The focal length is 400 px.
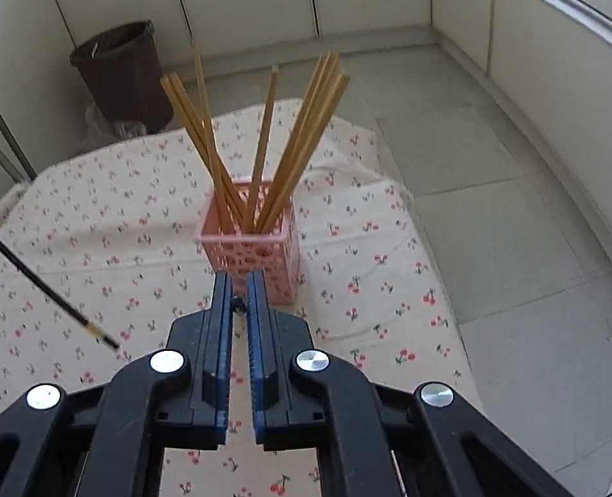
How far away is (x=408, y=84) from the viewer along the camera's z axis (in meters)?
1.09

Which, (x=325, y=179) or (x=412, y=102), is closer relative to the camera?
(x=325, y=179)

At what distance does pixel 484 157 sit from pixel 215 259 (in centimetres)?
76.1

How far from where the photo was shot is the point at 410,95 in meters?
1.05

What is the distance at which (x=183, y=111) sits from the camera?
33.0 centimetres

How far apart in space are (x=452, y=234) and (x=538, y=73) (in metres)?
0.40

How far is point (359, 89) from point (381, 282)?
863 millimetres

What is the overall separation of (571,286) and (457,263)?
24.4 cm

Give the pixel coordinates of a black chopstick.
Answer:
(35, 277)

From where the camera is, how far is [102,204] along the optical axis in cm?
49.5

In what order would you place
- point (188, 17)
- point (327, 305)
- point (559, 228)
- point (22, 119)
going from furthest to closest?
point (188, 17), point (22, 119), point (559, 228), point (327, 305)

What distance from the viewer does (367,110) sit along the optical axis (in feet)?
3.36

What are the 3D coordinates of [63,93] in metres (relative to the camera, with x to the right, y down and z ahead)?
(-0.718, -0.449, 0.956)

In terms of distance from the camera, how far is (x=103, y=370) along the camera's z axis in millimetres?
348

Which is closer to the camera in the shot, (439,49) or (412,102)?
(412,102)

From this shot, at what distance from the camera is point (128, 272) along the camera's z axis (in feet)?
1.40

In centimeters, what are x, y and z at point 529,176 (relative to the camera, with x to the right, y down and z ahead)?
(52.7, -14.3, 80.7)

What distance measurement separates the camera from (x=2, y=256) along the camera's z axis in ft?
1.51
